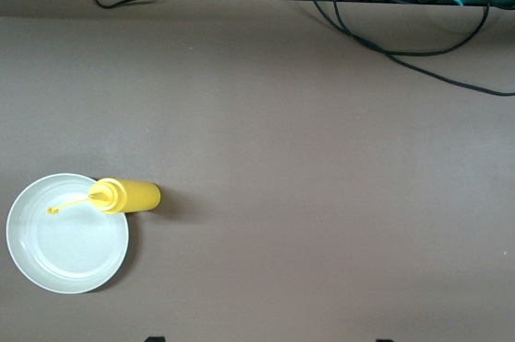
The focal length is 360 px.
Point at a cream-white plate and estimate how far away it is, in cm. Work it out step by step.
Location: (68, 252)
Endpoints: (25, 188), (105, 281)
Size in the image = sqrt((105 - 25)^2 + (281 - 188)^2) = 123 px
Physical size: about 19.9 cm
Distance = focal length * physical size / size in the image = 360 * 19.9 / 123 = 58.2 cm
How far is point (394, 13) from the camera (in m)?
0.59
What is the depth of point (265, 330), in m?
0.62
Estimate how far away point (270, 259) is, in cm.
61.1
